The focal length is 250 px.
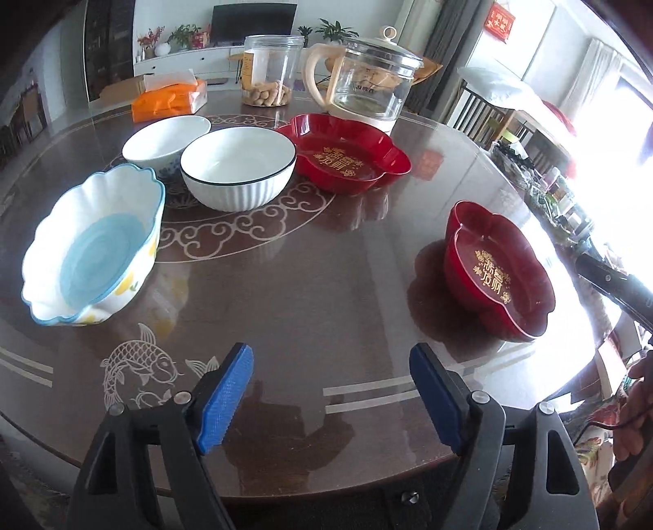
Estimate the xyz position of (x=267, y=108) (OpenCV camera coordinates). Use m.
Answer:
(-0.121, -0.333, 0.392)

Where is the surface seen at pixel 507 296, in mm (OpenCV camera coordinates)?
(209, 19, 242)

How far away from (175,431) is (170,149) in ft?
1.061

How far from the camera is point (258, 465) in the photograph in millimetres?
130

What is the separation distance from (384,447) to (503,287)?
0.733 feet

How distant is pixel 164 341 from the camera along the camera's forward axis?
0.516ft

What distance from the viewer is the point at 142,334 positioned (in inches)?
6.08

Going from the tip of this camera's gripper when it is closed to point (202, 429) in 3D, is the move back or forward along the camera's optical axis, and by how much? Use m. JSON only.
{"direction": "back", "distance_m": 0.071}

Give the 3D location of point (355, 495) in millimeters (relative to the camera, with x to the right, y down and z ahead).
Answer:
(19, 163, 139)

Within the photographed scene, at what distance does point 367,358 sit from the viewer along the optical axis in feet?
0.619

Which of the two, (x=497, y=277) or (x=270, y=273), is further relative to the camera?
(x=497, y=277)

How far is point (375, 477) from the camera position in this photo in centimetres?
13.9

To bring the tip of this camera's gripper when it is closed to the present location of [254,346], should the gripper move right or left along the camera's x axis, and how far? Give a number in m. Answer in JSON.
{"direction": "left", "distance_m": 0.055}

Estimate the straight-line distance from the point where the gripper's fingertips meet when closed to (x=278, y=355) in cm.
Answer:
6.1

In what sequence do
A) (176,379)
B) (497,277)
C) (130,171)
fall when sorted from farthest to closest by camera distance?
(497,277) > (130,171) > (176,379)

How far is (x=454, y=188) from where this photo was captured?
14.59 inches

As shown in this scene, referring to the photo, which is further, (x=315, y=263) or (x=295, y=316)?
(x=315, y=263)

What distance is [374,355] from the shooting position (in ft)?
0.627

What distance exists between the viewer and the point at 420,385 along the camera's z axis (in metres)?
0.098

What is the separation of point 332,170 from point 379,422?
28.2cm

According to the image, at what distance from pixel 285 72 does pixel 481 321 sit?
0.512 metres

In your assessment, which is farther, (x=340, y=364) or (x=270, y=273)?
(x=270, y=273)

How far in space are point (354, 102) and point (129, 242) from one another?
1.438 feet

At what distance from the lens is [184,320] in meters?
0.171

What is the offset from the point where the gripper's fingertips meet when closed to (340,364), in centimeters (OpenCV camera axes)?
(0.8, 2.8, 5.1)

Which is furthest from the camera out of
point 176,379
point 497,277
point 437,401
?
point 497,277

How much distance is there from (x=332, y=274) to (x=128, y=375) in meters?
0.195
